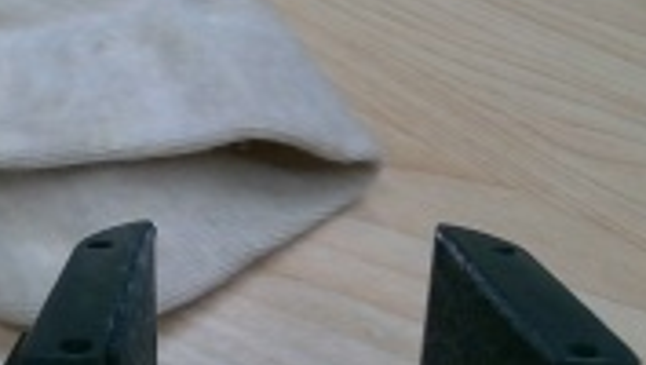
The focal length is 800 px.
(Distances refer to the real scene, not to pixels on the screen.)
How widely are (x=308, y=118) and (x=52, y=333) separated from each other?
3.85 inches

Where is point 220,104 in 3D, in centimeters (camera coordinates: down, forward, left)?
(-1.5, 15.4, 2.0)

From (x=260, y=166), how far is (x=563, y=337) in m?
0.10

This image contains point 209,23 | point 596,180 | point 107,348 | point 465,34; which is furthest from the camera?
point 465,34

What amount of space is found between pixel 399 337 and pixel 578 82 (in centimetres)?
10.2

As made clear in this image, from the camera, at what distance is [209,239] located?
5.96 inches

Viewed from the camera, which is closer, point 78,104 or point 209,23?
point 78,104

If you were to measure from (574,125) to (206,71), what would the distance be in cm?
9.8

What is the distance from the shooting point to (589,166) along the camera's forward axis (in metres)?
0.20

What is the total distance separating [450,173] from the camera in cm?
18.2

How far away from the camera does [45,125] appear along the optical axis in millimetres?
140

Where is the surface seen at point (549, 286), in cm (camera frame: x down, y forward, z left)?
(1.1, 8.8, -2.4)

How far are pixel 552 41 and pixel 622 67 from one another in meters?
0.02

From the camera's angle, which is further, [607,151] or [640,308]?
[607,151]

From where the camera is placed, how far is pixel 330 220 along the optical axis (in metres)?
0.16

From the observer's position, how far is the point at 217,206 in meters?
0.16

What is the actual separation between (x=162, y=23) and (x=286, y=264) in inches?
2.21

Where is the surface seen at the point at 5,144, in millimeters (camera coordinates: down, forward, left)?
(-7, 136, 56)

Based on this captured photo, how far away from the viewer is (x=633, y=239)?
7.32 inches

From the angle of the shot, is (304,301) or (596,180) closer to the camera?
(304,301)

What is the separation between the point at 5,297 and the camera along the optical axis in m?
0.13

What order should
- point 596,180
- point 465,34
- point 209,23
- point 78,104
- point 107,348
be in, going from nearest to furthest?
point 107,348 < point 78,104 < point 209,23 < point 596,180 < point 465,34

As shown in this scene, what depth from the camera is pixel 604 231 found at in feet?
0.60
